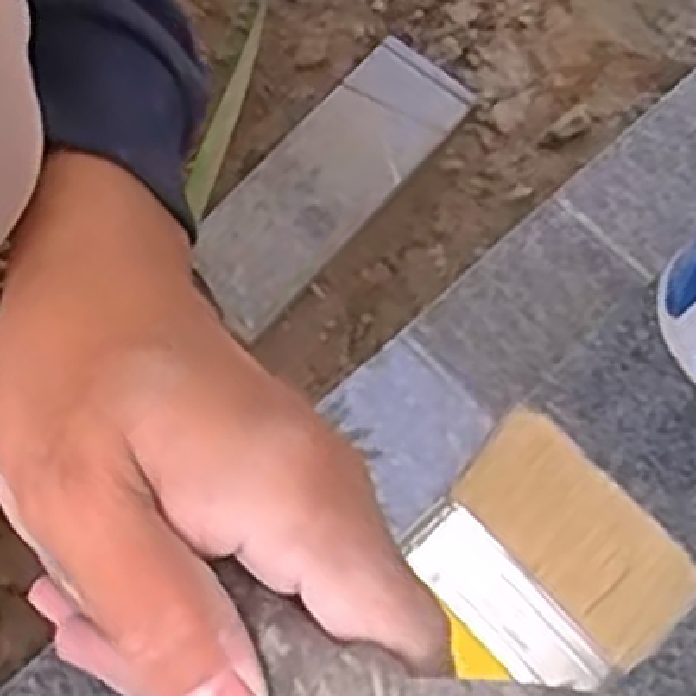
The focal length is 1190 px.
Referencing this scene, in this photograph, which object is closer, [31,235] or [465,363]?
[31,235]

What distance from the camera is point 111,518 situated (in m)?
0.24

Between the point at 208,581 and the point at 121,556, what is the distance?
0.060 ft

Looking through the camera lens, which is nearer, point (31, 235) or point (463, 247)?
point (31, 235)

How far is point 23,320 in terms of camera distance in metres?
0.26

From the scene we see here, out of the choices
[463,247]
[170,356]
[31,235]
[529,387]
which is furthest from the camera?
[463,247]

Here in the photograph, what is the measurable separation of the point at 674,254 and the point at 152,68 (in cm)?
35.9

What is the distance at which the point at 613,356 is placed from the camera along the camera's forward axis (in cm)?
58.5

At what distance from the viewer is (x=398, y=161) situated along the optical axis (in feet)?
2.31

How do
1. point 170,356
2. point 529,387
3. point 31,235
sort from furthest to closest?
point 529,387
point 31,235
point 170,356

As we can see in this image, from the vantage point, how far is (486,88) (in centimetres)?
71.9

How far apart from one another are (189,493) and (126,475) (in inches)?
0.51

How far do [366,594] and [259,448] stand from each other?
35 millimetres

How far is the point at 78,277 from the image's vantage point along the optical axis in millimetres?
266

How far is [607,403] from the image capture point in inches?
22.68

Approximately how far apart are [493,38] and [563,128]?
79 millimetres

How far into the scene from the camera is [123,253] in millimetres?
272

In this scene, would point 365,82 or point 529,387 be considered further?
point 365,82

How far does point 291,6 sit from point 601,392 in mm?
327

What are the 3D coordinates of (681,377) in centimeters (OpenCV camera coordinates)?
(15.5, 1.1, 58.6)

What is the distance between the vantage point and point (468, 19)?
0.74m

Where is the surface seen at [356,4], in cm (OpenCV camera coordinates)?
(0.6, -22.2, 75.4)

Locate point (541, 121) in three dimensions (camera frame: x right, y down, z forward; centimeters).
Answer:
(11.5, -13.5, 71.2)
